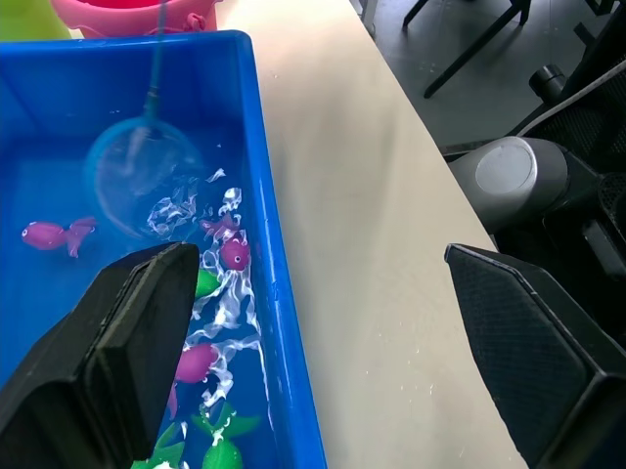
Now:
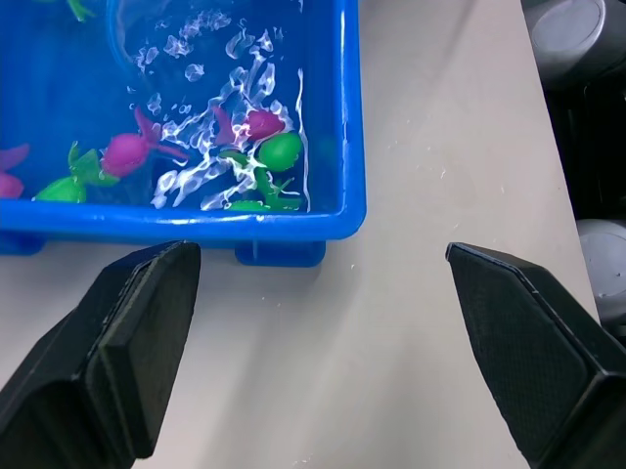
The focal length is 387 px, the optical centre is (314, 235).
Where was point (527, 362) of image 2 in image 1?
on the gripper
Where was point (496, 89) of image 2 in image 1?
hidden
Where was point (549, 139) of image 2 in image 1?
hidden
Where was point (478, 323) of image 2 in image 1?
on the gripper
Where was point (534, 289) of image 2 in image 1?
on the gripper
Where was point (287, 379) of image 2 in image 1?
out of view
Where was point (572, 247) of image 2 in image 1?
hidden
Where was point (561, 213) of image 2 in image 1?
hidden
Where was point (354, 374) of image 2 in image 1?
out of view
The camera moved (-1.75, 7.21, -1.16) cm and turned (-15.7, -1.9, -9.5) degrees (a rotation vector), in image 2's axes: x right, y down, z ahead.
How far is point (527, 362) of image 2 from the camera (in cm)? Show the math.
Match in image 1: it moves with the camera, so can't triangulate
Depth by eye ≈ 6.7 cm
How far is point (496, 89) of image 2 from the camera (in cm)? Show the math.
Match in image 1: hidden, so can't triangulate
Depth by eye ≈ 27.9 cm
